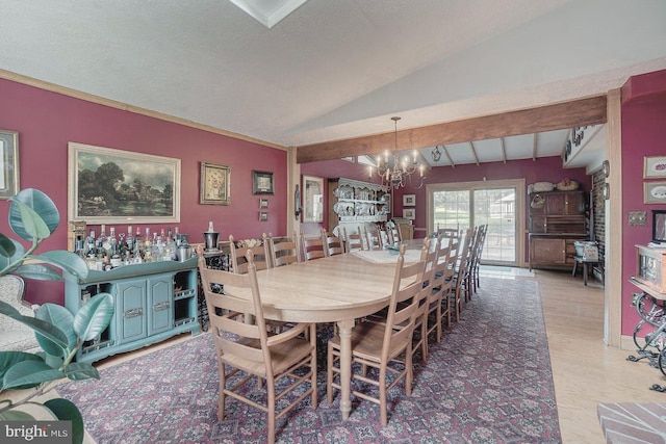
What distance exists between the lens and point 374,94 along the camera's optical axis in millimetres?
3805

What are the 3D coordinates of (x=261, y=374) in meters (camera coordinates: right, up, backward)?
(-0.39, -0.84, -1.72)

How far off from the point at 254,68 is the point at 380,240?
3.03 m

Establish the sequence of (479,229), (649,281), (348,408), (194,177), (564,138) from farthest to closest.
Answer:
(564,138), (479,229), (194,177), (649,281), (348,408)

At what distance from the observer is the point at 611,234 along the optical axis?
3043 mm

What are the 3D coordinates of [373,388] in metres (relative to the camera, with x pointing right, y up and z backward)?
(0.29, -1.19, -2.26)

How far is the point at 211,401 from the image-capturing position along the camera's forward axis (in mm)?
2115

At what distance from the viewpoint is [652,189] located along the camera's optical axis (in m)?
2.86

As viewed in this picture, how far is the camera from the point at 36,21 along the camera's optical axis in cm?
217

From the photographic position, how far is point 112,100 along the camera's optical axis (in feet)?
10.4

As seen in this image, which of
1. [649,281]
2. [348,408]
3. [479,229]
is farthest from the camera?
[479,229]

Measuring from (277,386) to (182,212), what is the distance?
8.13 ft

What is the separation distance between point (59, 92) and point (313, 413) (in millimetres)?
3461

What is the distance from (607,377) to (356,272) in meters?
2.08

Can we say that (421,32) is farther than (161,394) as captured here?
Yes

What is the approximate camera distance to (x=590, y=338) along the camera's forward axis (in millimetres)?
3162

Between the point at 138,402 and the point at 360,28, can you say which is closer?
the point at 138,402

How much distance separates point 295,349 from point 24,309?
2.23 meters

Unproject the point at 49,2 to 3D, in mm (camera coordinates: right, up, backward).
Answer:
(-1855, 1436, -2061)

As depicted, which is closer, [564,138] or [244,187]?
[244,187]

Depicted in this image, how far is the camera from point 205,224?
4117mm

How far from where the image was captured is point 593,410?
202cm

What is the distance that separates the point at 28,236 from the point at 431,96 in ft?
11.8
